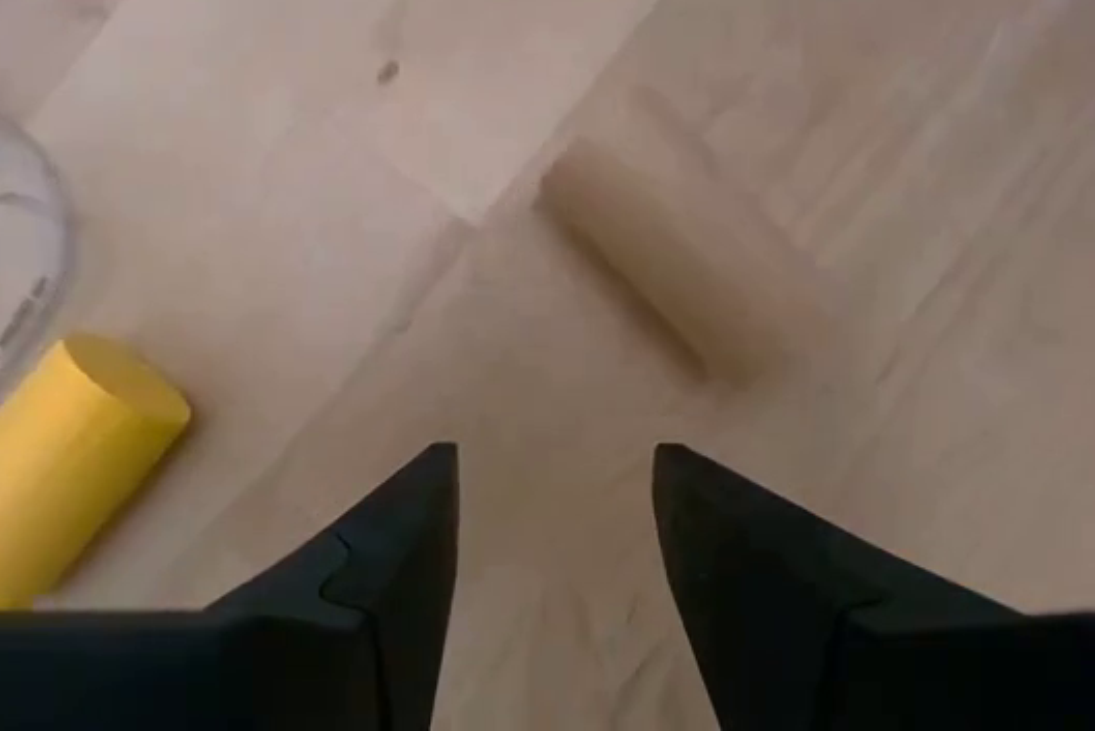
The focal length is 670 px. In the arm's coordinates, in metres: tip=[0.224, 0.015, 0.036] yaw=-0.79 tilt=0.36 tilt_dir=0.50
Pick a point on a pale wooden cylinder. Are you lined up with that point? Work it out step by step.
Pale wooden cylinder: pixel (671, 255)
Where the gripper would land: (515, 448)
Gap right in the picture ≈ 0.035 m
Gap up in the picture ≈ 0.044 m
Picture right, in the arm's axes = (cos(yaw), sin(yaw)) = (cos(-0.79), sin(-0.79)) = (0.704, -0.710)
Picture up, in the arm's axes = (-sin(yaw), cos(yaw)) = (0.710, 0.704)
Move = gap right × picture right + gap up × picture up = 0.035 × (0.704, -0.710) + 0.044 × (0.710, 0.704) = (0.056, 0.006) m
Target = tip + move = (0.224, 0.015) + (0.056, 0.006) = (0.280, 0.021) m
Distance to move = √(0.056² + 0.006²) = 0.056 m
Lined up (within 0.02 m)? 0.056 ≥ 0.02, so no
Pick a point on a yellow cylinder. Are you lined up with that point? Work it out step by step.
Yellow cylinder: pixel (30, 483)
Where the gripper would land: (515, 448)
Gap right in the picture ≈ -0.093 m
Gap up in the picture ≈ -0.002 m
Picture right, in the arm's axes = (cos(yaw), sin(yaw)) = (cos(-0.79), sin(-0.79)) = (0.704, -0.710)
Picture up, in the arm's axes = (-sin(yaw), cos(yaw)) = (0.710, 0.704)
Move = gap right × picture right + gap up × picture up = -0.093 × (0.704, -0.710) + (-0.002) × (0.710, 0.704) = (-0.067, 0.065) m
Target = tip + move = (0.224, 0.015) + (-0.067, 0.065) = (0.157, 0.080) m
Distance to move = √((-0.067)² + 0.065²) = 0.093 m
Lined up (within 0.02 m)? 0.093 ≥ 0.02, so no
